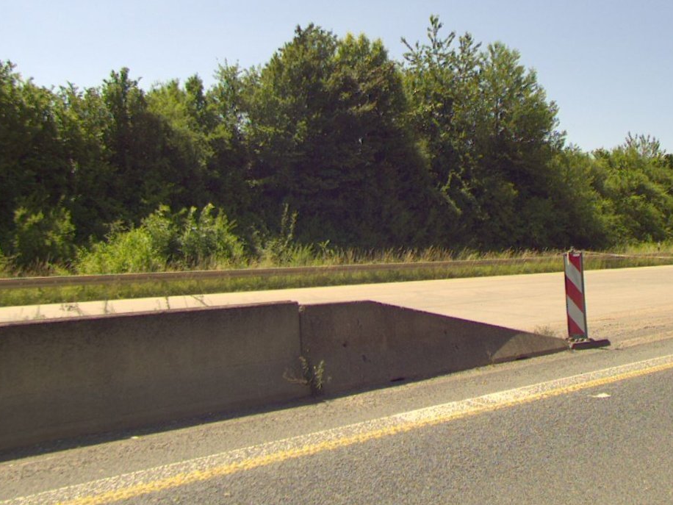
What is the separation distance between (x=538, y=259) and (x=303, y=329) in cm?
3226

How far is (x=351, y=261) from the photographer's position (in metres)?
30.1

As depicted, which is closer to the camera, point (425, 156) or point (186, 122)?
point (186, 122)

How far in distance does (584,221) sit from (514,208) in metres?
5.00

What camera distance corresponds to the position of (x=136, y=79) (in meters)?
32.6

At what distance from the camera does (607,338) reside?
30.7 feet

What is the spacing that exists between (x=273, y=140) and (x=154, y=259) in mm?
10872

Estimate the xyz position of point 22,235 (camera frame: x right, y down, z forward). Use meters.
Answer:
(-10.89, -0.58, 25.75)

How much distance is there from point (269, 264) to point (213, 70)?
50.7 feet

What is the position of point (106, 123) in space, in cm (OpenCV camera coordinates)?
(-1009, -549, 3221)

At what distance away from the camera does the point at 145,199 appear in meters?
31.7

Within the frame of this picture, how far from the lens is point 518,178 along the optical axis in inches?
1830

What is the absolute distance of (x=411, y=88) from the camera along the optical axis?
47037 mm

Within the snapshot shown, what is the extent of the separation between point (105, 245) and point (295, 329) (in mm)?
21490

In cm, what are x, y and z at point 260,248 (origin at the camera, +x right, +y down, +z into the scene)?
(-334, -21, 3259)

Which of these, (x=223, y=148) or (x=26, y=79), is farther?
(x=223, y=148)

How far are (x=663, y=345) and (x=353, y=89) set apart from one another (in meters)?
30.6

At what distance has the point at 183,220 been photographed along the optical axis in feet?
104

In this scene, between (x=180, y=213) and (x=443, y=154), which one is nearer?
(x=180, y=213)

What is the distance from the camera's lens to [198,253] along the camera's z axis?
29.4 m

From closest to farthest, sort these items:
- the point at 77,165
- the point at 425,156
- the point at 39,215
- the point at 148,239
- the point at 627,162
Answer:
the point at 39,215
the point at 148,239
the point at 77,165
the point at 425,156
the point at 627,162

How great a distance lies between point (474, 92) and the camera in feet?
144

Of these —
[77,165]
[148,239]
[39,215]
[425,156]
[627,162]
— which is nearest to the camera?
[39,215]
